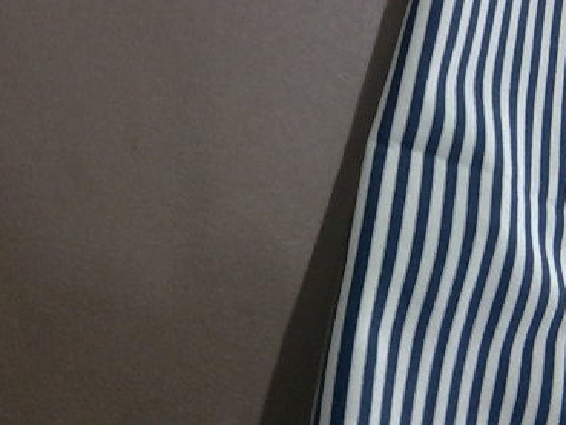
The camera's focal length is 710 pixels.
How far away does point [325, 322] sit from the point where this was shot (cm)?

17.1 centimetres

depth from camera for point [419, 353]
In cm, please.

17.5 centimetres

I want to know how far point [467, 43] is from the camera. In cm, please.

18.6 centimetres

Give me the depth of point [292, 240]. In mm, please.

168 millimetres

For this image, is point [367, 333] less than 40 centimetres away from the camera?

Yep

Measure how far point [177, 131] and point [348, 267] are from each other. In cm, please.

5.2 centimetres

